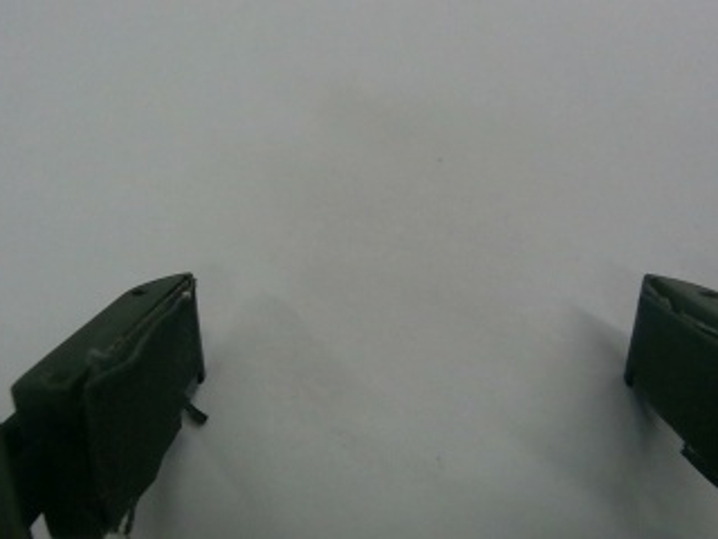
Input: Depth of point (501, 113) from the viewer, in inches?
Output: 5.3 inches.
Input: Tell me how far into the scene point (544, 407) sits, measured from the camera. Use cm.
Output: Point (544, 407) sits about 10.0 centimeters away.
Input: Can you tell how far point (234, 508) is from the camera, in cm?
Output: Estimated at 9.3 centimeters.
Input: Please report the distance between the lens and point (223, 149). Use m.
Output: Around 0.132 meters.
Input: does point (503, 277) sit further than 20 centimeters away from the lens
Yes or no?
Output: No
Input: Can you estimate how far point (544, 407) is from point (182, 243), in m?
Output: 0.090 meters
